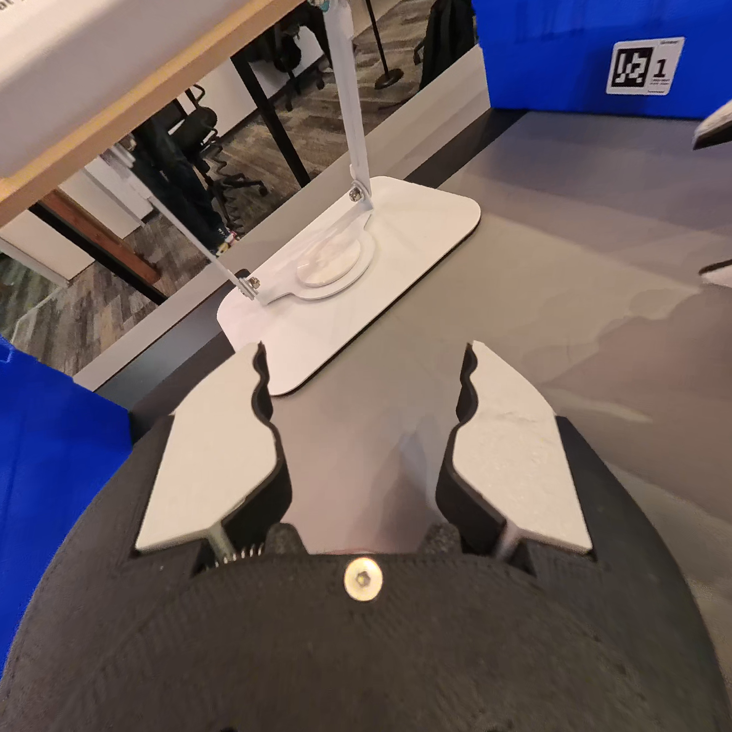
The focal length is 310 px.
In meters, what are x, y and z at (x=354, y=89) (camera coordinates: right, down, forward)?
(-0.007, -0.184, 0.204)

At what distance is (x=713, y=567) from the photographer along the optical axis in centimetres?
10.6

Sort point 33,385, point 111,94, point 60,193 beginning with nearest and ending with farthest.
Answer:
point 111,94
point 33,385
point 60,193

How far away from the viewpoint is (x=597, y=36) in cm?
21.1

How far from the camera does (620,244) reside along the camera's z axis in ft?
0.60

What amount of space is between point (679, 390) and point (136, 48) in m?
0.26

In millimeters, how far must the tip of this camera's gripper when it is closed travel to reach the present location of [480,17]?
315

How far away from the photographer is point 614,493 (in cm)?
6.6

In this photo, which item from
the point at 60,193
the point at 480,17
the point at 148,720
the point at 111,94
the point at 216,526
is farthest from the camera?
the point at 60,193

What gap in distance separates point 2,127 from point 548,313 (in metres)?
0.25

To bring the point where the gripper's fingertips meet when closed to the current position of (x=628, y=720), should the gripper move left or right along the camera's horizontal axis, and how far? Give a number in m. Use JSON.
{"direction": "right", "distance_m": 0.031}

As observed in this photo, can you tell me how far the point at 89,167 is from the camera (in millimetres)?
2638

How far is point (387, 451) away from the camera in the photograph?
0.567ft

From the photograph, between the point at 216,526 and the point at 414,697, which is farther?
the point at 216,526

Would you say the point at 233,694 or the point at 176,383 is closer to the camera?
the point at 233,694

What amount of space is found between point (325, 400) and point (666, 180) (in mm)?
257

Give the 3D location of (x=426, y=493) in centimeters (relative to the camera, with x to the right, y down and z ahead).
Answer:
(3.0, 6.4, 15.4)

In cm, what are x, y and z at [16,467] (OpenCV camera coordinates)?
(-18.5, 5.4, 16.2)

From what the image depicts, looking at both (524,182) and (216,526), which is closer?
(216,526)

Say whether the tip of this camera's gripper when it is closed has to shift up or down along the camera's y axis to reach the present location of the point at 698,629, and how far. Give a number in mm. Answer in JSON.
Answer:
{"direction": "down", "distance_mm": 51}

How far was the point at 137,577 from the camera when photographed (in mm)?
52

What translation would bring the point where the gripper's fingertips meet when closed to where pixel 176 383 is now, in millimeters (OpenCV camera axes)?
(-175, 27, 140)

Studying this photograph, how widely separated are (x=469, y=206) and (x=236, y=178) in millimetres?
2757

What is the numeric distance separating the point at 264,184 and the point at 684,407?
285.8 cm

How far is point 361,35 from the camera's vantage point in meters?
3.64

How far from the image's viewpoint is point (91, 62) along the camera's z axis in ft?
0.37

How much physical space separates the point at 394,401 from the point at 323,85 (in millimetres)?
4222
